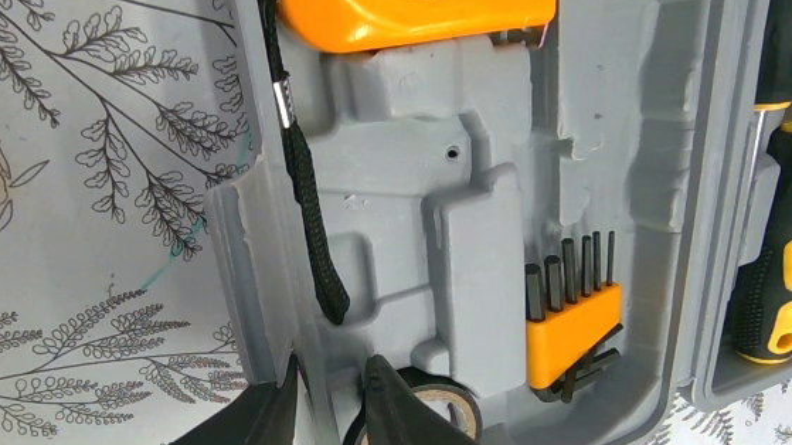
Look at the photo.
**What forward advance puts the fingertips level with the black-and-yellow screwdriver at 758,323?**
0.035 m

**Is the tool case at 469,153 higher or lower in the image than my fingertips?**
higher

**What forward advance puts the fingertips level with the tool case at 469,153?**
0.032 m

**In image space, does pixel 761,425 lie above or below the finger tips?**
below

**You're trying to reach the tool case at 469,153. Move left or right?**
right

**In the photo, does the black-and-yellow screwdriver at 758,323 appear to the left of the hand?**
no

